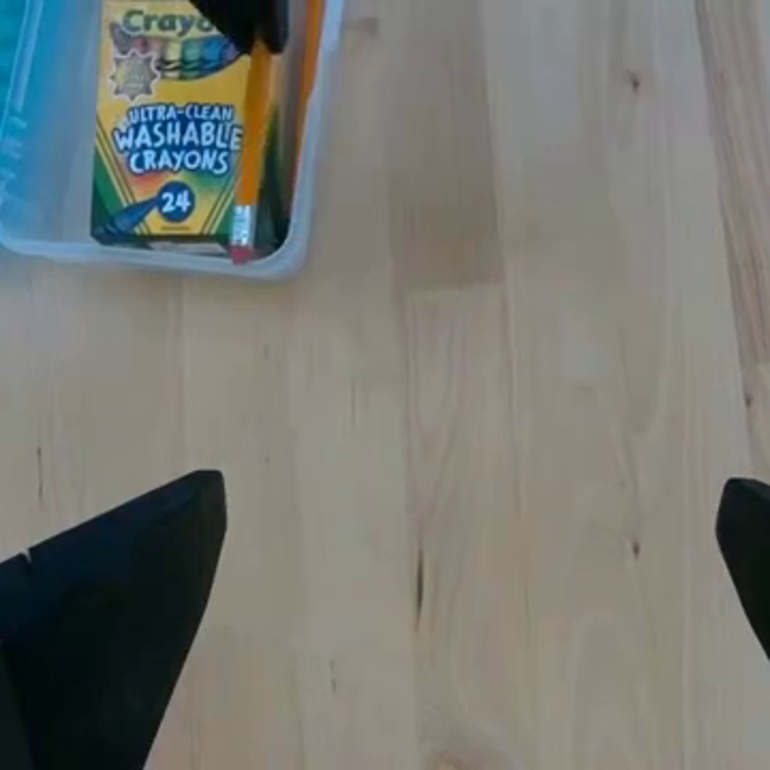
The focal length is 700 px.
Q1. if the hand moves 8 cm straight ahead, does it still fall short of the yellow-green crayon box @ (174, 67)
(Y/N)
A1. Y.

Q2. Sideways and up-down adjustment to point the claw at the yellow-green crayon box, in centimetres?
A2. I'd say 10.3 cm left and 8.3 cm up.

